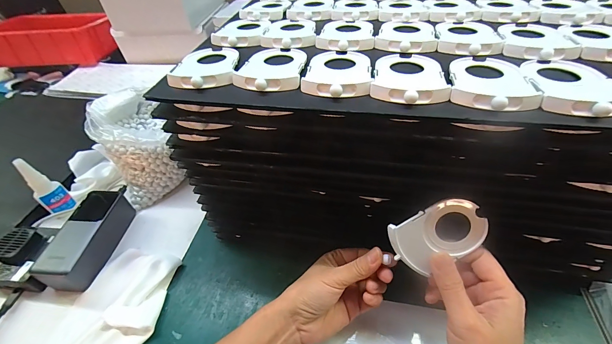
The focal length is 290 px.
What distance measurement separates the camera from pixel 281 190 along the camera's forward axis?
12.65 inches

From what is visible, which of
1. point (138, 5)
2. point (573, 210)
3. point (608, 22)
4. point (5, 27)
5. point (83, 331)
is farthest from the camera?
point (5, 27)

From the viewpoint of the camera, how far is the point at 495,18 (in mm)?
324

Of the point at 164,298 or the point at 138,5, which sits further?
the point at 138,5

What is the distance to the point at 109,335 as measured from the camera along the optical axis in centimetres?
33.5

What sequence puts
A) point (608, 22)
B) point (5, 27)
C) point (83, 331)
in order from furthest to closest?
1. point (5, 27)
2. point (83, 331)
3. point (608, 22)

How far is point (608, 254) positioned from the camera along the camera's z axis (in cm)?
31.0

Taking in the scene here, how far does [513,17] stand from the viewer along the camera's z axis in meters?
0.317

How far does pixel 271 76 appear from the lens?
0.249m

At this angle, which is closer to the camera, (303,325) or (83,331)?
(303,325)

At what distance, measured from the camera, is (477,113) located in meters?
0.216

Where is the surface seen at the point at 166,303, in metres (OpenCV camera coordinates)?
(-0.172, 0.162, 0.360)

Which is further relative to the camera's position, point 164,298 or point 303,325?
point 164,298

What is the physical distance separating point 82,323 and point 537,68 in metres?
0.540

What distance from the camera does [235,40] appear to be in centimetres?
31.5

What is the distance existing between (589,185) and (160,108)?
379 mm

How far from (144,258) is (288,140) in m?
0.272

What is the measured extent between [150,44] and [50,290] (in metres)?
0.588

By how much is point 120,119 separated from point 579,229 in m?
0.621

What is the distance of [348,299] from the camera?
0.311 m

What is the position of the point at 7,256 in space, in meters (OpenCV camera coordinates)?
(-0.380, 0.108, 0.372)

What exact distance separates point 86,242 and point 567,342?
56.7 centimetres

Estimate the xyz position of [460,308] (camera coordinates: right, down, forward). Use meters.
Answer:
(0.124, 0.110, 0.234)
